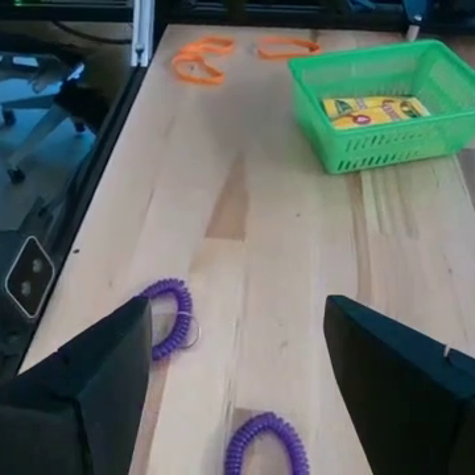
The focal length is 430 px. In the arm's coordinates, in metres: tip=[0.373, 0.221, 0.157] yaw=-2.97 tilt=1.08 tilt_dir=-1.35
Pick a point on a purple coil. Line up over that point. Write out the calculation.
Purple coil: at (264, 422)
Spot straight below the gripper: (254, 466)
Gap right in the image ≈ 0.008 m
Gap up in the image ≈ 0.022 m
Image right, in the arm's axes = (cos(yaw), sin(yaw)) = (cos(-2.97), sin(-2.97)) = (-0.985, -0.171)
Image up, in the arm's axes = (-sin(yaw), cos(yaw)) = (0.171, -0.985)
Move = gap right * image right + gap up * image up = 0.008 * (-0.985, -0.171) + 0.022 * (0.171, -0.985) = (-0.004, -0.023) m
Goal = tip + move = (0.373, 0.221) + (-0.004, -0.023) = (0.369, 0.198) m
Distance to move = sqrt((-0.004)^2 + (-0.023)^2) = 0.023 m
Lined up before moving (within 0.02 m)? 0.023 >= 0.02, so no
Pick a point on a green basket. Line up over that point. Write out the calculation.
Green basket: at (418, 70)
Spot straight below the gripper: (254, 466)
Gap right in the image ≈ 0.188 m
Gap up in the image ≈ 0.340 m
Image right, in the arm's axes = (cos(yaw), sin(yaw)) = (cos(-2.97), sin(-2.97)) = (-0.985, -0.171)
Image up, in the arm's axes = (-sin(yaw), cos(yaw)) = (0.171, -0.985)
Move = gap right * image right + gap up * image up = 0.188 * (-0.985, -0.171) + 0.340 * (0.171, -0.985) = (-0.127, -0.367) m
Goal = tip + move = (0.373, 0.221) + (-0.127, -0.367) = (0.246, -0.146) m
Distance to move = sqrt((-0.127)^2 + (-0.367)^2) = 0.388 m
Lined up before moving (within 0.02 m)? 0.388 >= 0.02, so no
